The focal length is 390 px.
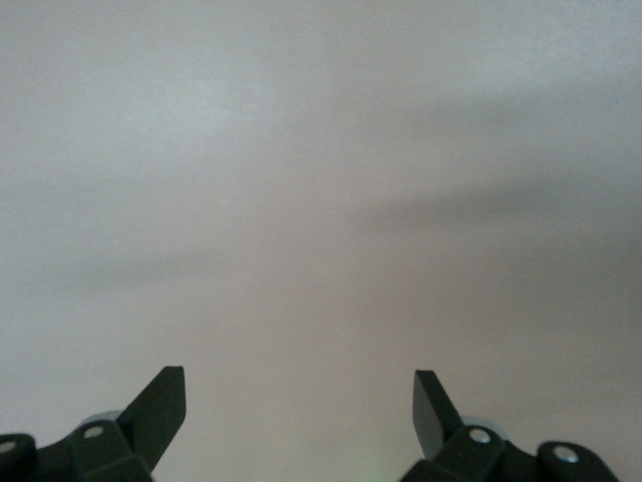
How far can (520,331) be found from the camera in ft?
1.591

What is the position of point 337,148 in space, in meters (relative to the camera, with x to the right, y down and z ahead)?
(0.015, -0.106, 0.424)

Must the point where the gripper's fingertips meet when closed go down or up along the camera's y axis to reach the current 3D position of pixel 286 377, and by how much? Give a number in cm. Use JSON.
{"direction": "down", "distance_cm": 11.6}

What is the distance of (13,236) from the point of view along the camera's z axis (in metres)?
0.477

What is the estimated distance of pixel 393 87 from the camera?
0.401 m

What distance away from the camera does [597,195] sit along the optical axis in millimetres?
426

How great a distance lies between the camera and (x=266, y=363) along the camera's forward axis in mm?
518

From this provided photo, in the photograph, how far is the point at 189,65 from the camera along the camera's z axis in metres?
0.404

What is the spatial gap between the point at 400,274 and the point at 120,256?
0.345 meters

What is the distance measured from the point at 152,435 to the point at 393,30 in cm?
39.8

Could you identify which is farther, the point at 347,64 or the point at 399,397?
the point at 399,397

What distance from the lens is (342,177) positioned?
0.434 metres

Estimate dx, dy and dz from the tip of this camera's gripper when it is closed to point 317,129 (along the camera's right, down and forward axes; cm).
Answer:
(0.3, -18.7, 25.4)

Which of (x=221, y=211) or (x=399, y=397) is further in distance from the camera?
(x=399, y=397)

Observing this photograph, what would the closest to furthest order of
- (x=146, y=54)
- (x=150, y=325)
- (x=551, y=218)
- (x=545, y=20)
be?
1. (x=545, y=20)
2. (x=146, y=54)
3. (x=551, y=218)
4. (x=150, y=325)

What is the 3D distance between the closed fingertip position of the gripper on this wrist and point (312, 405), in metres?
0.406

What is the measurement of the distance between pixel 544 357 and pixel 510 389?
0.061 metres

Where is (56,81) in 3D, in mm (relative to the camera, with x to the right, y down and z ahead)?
(-289, -176, 416)

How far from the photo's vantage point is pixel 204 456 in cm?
57.8

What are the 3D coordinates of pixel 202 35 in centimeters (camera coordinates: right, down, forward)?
(-12.5, -21.4, 39.4)

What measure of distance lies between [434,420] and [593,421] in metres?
0.553

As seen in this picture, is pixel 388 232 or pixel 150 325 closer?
pixel 388 232

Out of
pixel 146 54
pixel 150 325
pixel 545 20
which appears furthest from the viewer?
pixel 150 325

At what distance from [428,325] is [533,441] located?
24.0 cm

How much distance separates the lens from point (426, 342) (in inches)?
19.55

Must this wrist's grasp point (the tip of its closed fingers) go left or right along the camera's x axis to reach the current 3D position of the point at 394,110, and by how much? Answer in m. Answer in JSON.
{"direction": "right", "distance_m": 0.085}

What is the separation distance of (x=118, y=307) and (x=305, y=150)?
31.7 cm
